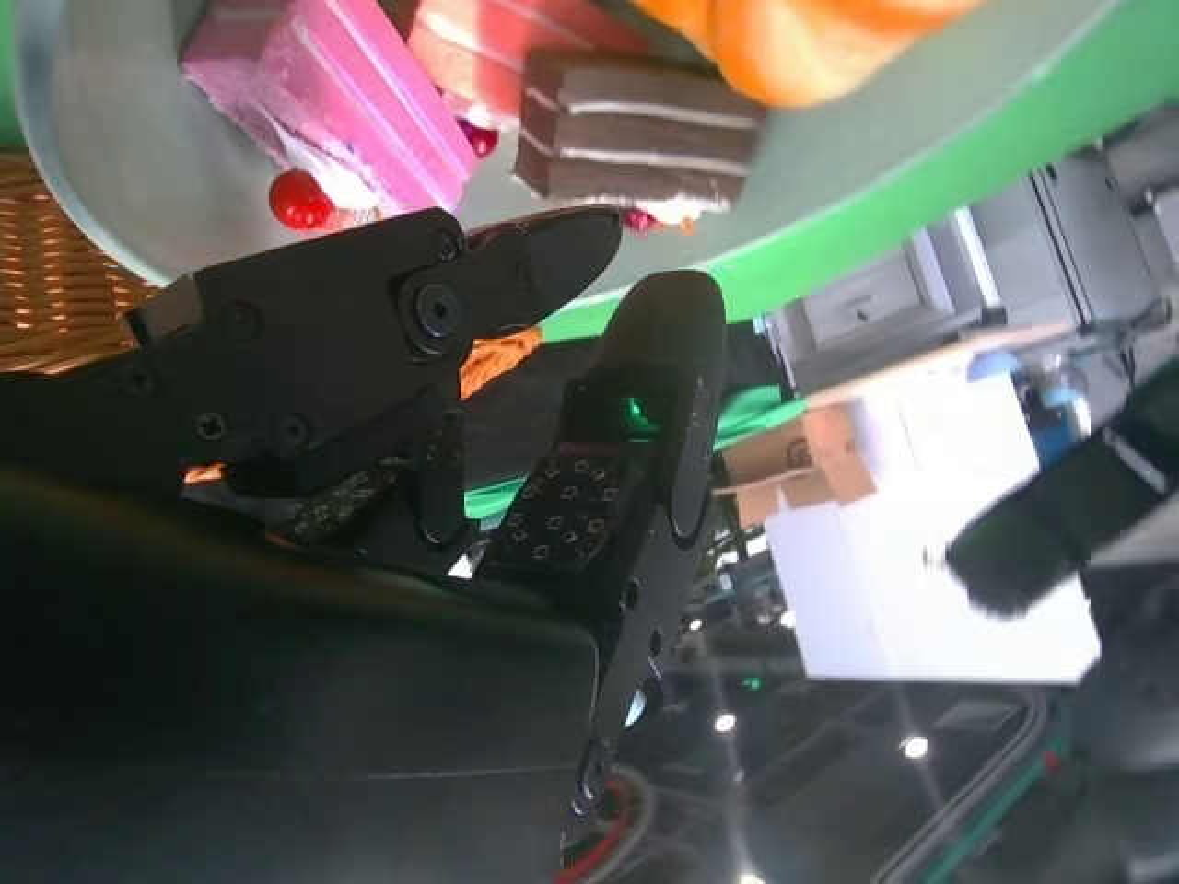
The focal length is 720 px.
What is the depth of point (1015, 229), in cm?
224.6
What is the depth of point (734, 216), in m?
0.22
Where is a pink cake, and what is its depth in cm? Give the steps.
Pixel: (314, 100)
Opposite edges: (276, 160), (401, 40)
Apparent span = sqrt((401 - 276)**2 + (160 - 40)**2) = 173 px
Physical span ~ 3.9 cm
Depth = focal length * physical span / apparent span = 720 * 3.9 / 173 = 16.2 cm
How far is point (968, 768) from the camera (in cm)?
445.0
